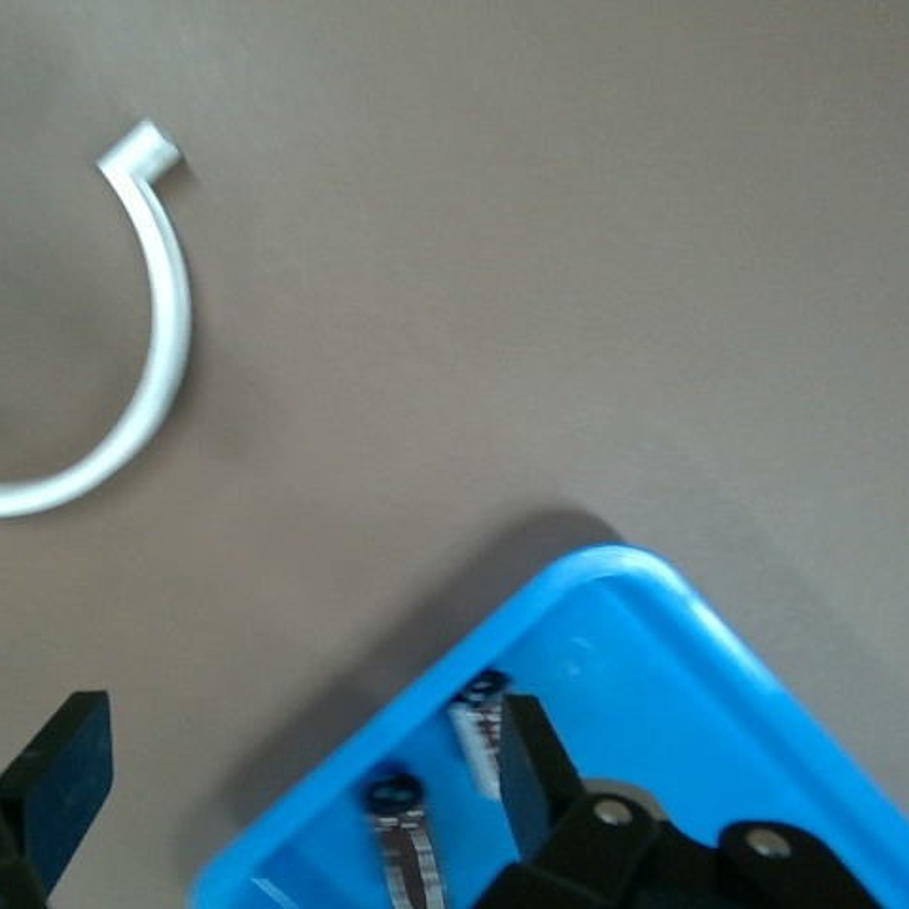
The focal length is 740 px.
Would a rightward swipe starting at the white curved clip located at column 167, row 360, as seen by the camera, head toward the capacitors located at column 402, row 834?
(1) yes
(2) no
1
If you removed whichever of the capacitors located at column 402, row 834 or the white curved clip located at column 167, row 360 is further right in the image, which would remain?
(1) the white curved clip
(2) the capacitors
1
